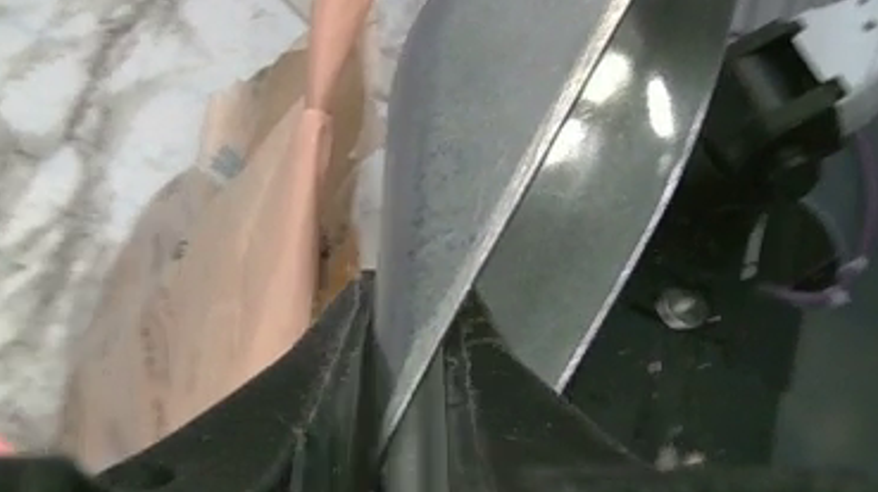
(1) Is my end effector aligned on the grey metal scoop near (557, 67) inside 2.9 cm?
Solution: No.
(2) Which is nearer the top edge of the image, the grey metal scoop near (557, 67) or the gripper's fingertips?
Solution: The grey metal scoop near (557, 67).
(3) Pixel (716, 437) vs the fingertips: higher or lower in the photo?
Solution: Lower.
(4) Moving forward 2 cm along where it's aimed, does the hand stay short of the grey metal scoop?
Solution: No.
